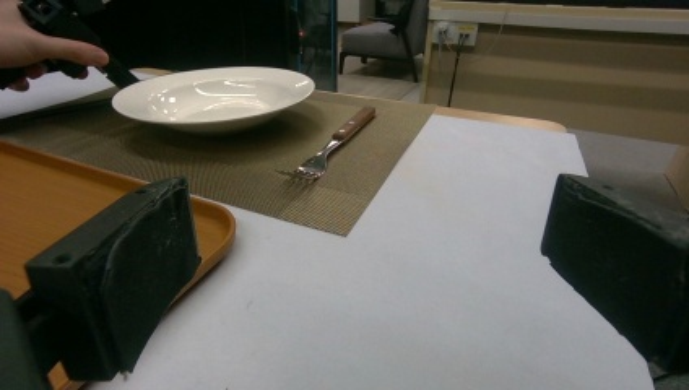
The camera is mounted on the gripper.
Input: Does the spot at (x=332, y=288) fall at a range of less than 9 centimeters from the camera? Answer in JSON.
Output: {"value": false}
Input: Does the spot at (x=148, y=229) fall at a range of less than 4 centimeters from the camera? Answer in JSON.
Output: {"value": false}
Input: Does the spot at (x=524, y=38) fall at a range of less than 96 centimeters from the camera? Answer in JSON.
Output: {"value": false}
